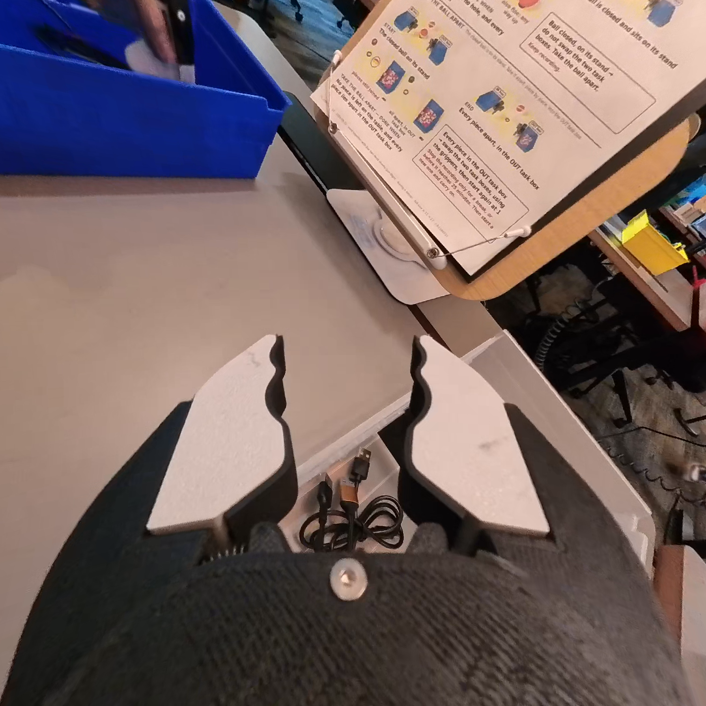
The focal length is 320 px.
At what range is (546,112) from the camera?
0.308 meters

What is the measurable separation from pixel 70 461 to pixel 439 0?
1.722ft

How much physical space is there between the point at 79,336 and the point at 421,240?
1.038ft

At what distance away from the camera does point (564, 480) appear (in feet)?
0.230

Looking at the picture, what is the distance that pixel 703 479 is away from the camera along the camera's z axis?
82.34 inches

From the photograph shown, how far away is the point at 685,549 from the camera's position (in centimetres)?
44.9

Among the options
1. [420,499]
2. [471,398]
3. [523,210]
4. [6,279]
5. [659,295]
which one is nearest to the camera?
[420,499]

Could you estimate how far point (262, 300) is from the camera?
13.10 inches

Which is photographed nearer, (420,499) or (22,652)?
(22,652)

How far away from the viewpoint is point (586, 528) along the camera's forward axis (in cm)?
6.1

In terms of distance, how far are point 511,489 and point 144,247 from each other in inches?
13.73

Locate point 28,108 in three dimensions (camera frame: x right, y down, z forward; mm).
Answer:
(-243, -183, 236)

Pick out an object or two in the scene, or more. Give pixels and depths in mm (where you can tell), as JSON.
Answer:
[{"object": "clear box", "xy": [502, 372]}, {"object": "grey table", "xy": [133, 307], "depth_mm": 264}, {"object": "coiled black cable", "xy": [350, 528]}, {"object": "gold plug", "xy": [348, 491], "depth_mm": 255}, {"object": "blue bin", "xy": [113, 135], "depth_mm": 284}, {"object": "wooden stand", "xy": [632, 180], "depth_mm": 291}]

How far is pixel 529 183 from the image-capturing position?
31.8 cm

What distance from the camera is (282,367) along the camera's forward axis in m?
0.120

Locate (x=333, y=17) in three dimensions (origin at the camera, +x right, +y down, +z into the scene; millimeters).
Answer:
(-235, -3872, 3724)

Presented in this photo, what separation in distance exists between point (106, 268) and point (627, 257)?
1.624 meters

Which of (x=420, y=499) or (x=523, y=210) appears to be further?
(x=523, y=210)
